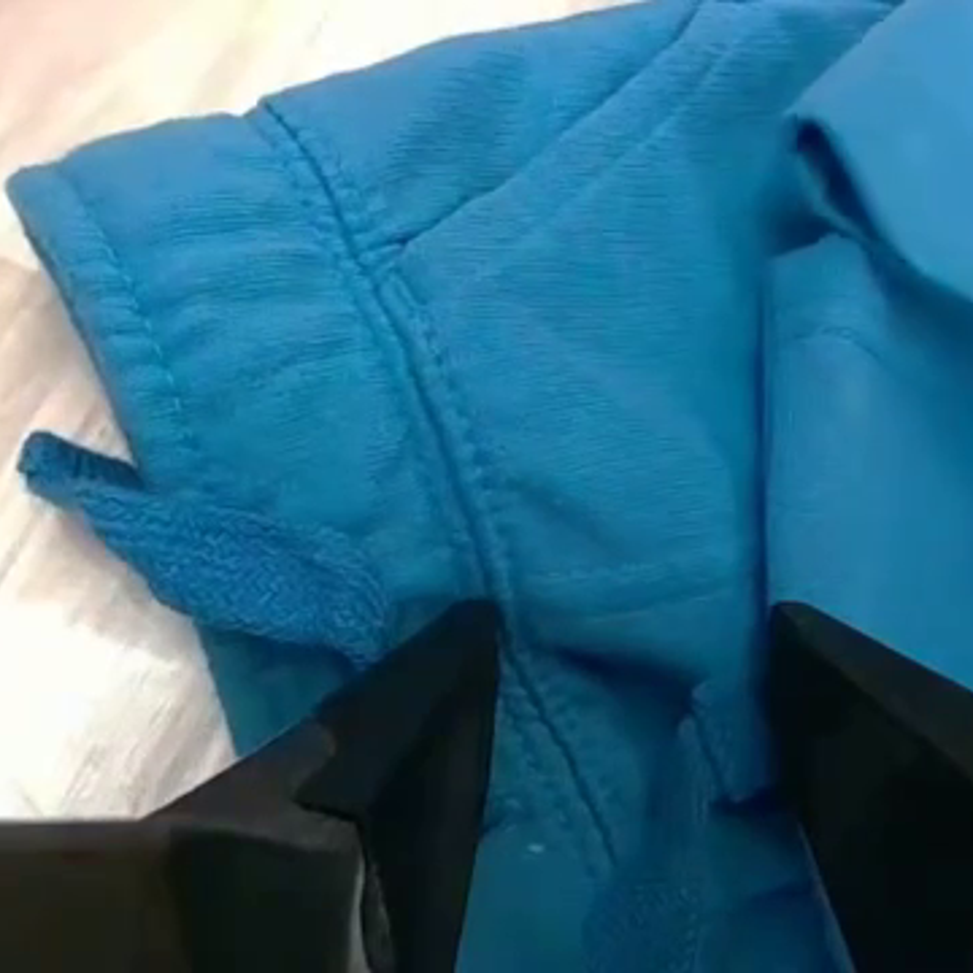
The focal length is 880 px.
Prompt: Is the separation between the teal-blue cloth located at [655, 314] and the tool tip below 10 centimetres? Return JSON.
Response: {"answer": true}

